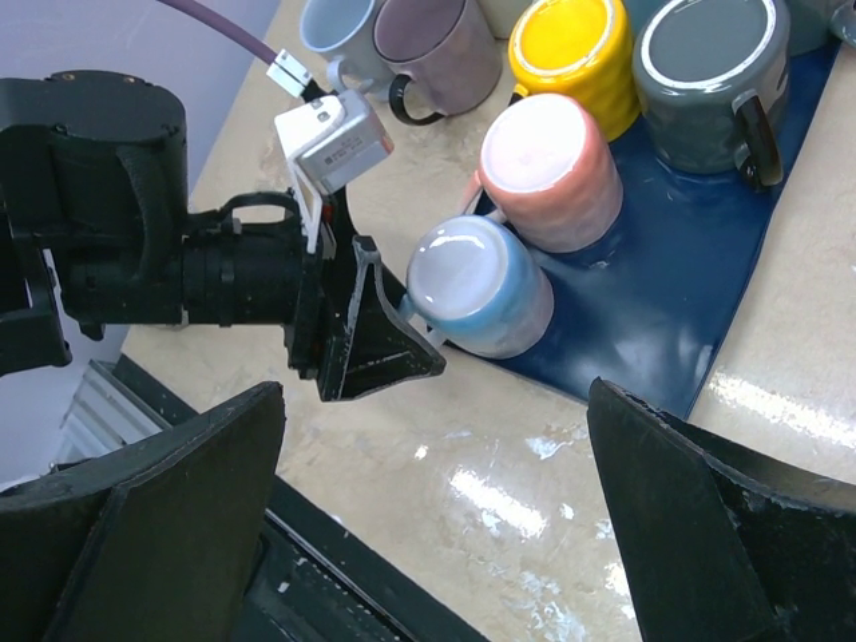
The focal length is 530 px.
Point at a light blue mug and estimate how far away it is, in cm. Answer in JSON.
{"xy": [482, 288], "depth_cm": 33.6}
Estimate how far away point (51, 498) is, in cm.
6.7
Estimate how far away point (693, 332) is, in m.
0.35
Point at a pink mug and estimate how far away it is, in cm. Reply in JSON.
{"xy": [551, 167], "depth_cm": 33.2}
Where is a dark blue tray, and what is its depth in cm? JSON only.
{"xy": [669, 294], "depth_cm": 36.6}
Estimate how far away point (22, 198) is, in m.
0.21
